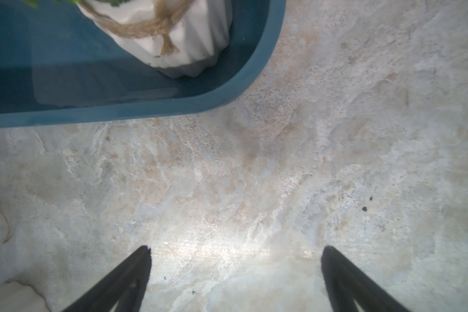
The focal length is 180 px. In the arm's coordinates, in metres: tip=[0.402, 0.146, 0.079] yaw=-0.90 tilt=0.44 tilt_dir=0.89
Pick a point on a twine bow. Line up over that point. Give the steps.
Twine bow: at (167, 44)
Going straight down, the gripper lands at: (249, 210)
Gap right in the picture: about -0.046 m
Gap up in the picture: about 0.111 m
Picture right, in the arm's axes = (cos(yaw), sin(yaw)) = (cos(-0.90), sin(-0.90)) = (0.622, -0.783)
Picture up, in the arm's axes = (-sin(yaw), cos(yaw)) = (0.783, 0.622)
Move = gap right * picture right + gap up * picture up = -0.046 * (0.622, -0.783) + 0.111 * (0.783, 0.622) = (0.058, 0.105) m
New position = tip + move = (0.402, 0.146) + (0.058, 0.105) = (0.460, 0.251) m
Distance to move = sqrt(0.058^2 + 0.105^2) = 0.120 m
Lined up to begin with (within 0.02 m)? 0.120 >= 0.02, so no
